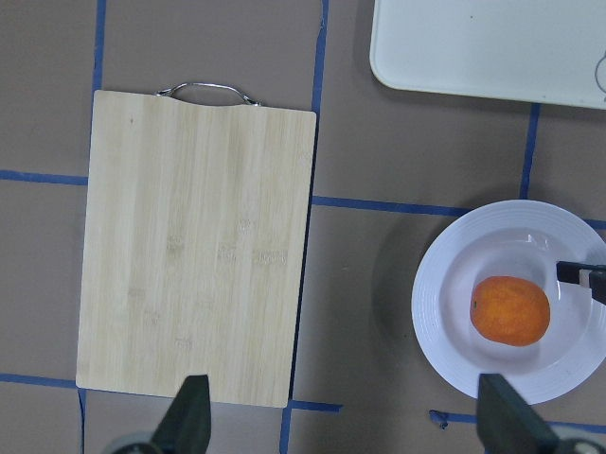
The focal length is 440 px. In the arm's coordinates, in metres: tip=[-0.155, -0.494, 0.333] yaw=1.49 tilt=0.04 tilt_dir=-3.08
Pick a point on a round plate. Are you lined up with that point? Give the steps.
Round plate: at (518, 238)
Going straight down, the gripper lands at: (318, 258)
Error right in the image ≈ 0.217 m
Error up in the image ≈ 0.025 m
Image right, in the arm's axes = (cos(yaw), sin(yaw)) = (cos(1.49), sin(1.49)) = (0.081, 0.997)
Image up, in the arm's axes = (-sin(yaw), cos(yaw)) = (-0.997, 0.081)
Move = error right × image right + error up × image up = 0.217 × (0.081, 0.997) + 0.025 × (-0.997, 0.081) = (-0.007, 0.218) m
Target = tip + move = (-0.155, -0.494) + (-0.007, 0.218) = (-0.162, -0.276) m
Length of the move = √((-0.007)² + 0.218²) = 0.218 m
Lined up (within 0.02 m)? 0.218 ≥ 0.02, so no
